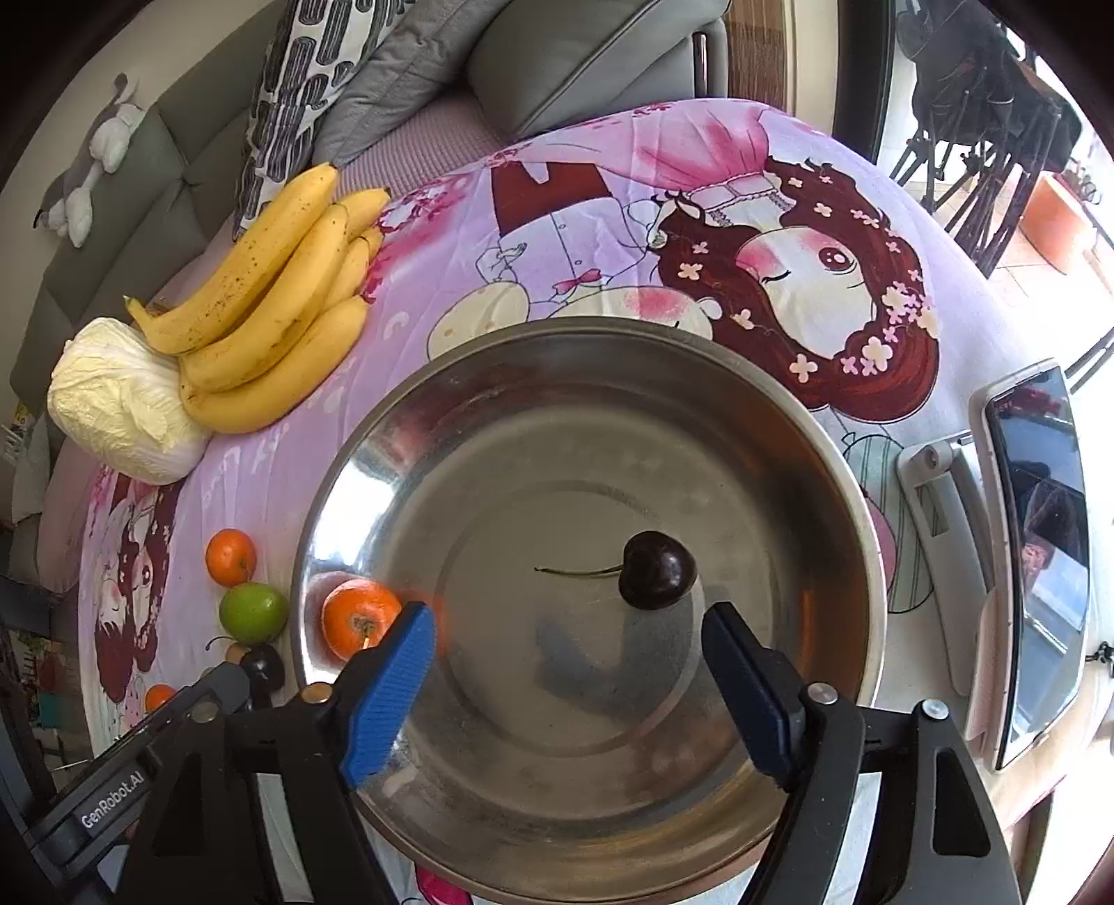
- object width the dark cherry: 2.8 centimeters
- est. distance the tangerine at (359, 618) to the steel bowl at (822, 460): 18.0 centimeters
